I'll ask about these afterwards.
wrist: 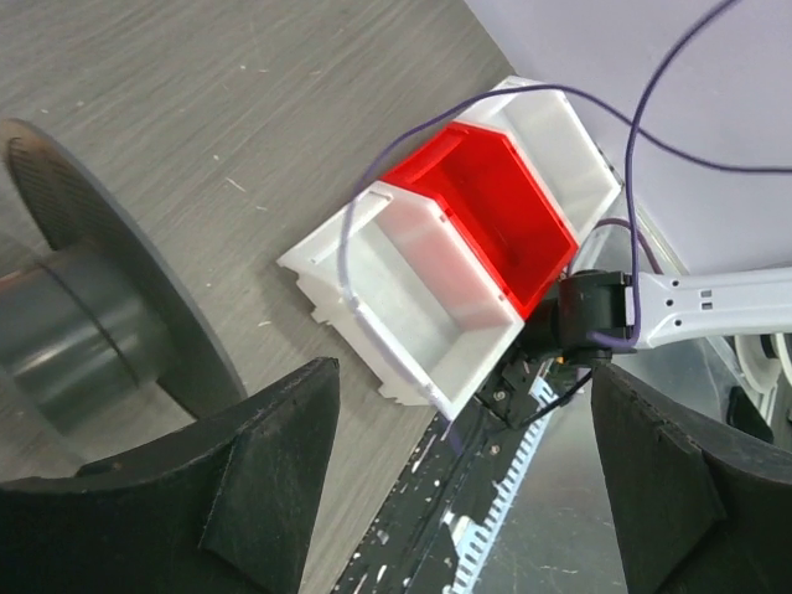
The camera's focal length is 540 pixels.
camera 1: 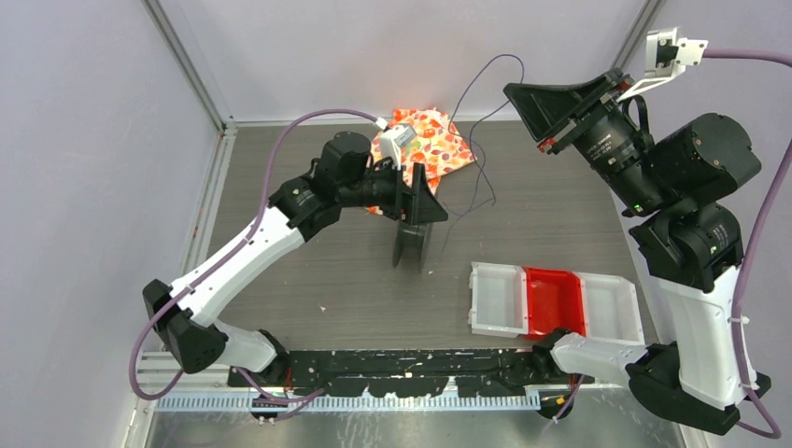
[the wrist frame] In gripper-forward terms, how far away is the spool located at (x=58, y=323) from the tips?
61 mm.
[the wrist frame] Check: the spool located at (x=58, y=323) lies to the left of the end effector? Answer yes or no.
Yes.
